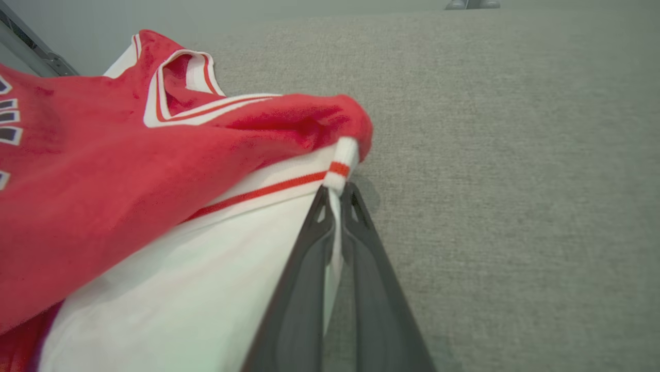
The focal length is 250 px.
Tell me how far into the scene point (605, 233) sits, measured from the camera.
About 10.0 cm.
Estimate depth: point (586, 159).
It's 11.9 cm away.
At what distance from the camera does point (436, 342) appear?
Depth: 9.0 cm.
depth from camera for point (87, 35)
Somewhere near 58.7 cm.
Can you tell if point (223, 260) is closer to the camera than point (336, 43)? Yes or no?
yes
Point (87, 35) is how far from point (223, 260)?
83.0 cm or so.
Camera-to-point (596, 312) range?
8.7 cm.
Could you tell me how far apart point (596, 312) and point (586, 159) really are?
Best guess: 7.3 cm.
